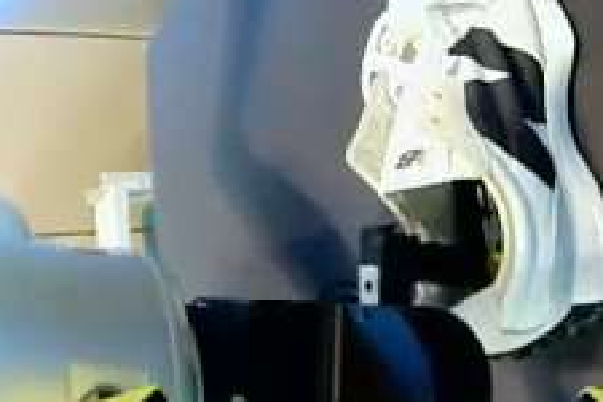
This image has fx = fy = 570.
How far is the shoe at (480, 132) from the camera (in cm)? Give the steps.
Real size ~ 13.1 cm
Edges: (350, 158), (568, 115)
Size in the image = sqrt((568 - 350)**2 + (158 - 115)**2) = 222 px
Distance from the camera = focal length * real size / size in the image = 570 * 13.1 / 222 = 33.6 cm
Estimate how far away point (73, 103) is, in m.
2.065
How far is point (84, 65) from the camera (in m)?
2.083
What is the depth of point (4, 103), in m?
1.875
